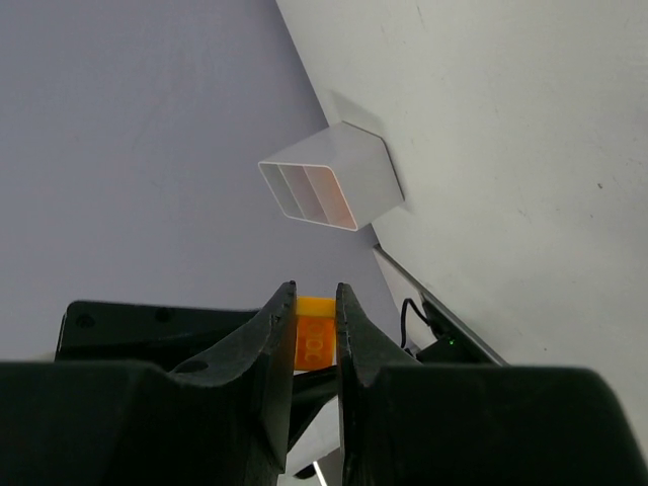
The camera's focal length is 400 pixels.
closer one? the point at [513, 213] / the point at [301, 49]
The point at [513, 213] sits closer.
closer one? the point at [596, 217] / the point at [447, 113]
The point at [596, 217] sits closer.
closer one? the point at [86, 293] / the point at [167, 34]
The point at [167, 34] sits closer.
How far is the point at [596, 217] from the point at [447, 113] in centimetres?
About 13.3 cm.
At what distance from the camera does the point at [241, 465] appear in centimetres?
Approximately 6.5 cm.
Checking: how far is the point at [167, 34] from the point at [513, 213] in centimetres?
Close to 55.1 cm.
